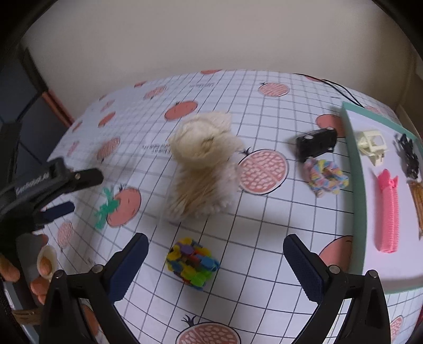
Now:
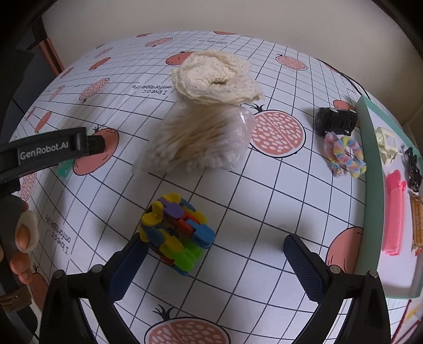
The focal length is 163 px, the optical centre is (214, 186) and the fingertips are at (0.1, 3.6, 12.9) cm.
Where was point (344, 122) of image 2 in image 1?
[322, 142]
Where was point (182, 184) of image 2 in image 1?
[194, 228]
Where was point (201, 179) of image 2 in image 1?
[206, 223]
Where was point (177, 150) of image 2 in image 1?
[185, 206]
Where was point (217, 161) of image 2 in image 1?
[215, 208]
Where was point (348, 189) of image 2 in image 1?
[333, 204]
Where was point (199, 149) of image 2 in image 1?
[200, 202]
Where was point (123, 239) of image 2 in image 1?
[156, 271]
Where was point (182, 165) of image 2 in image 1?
[191, 215]
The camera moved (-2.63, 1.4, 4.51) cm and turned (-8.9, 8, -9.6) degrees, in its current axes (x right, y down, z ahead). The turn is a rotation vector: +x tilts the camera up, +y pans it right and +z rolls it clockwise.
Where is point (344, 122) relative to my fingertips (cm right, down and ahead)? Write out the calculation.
Match in image 1: (322, 142)
Lens distortion: too large to triangulate
Depth by eye: about 13.1 cm
Right of the camera: about 14.8 cm
Down from the camera: about -7.4 cm
From the fingertips = (right, down, depth) - fingertips = (14.8, -7.4, 13.1) - (0.1, 3.6, 12.9) = (14.7, -11.0, 0.2) cm
Would the fingertips close on that exact spot? no
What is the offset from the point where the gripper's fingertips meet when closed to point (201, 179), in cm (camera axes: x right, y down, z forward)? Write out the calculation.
Match in image 1: (206, 223)
Lens distortion: small
Corrected for the turn = (206, 223) rotated by (8.9, -8, 9.6) degrees = (179, 194)
Parallax in x = 179 - 201 = -22 px
Pixels from centre = 179 - 214 = -35 px
Depth = (focal length * move right - pixels from centre * move ahead) / parallax = (163 * (-2.63) - (-35) * 4.51) / (-22) = (-428.69 - (-157.85)) / (-22) = -270.84 / (-22) = 12.3 cm
Right of the camera = (x - centre x) * depth / focal length = (201 - 214) * 12.3 / 163 = -1.0 cm
Down from the camera = (y - centre y) * depth / focal length = (179 - 186) * 12.3 / 163 = -0.5 cm
From the fingertips = (right, down, depth) - fingertips = (-1.0, -0.5, 12.3) - (0.1, 3.6, 12.9) = (-1.1, -4.1, -0.6) cm
Would the fingertips close on that exact spot? no
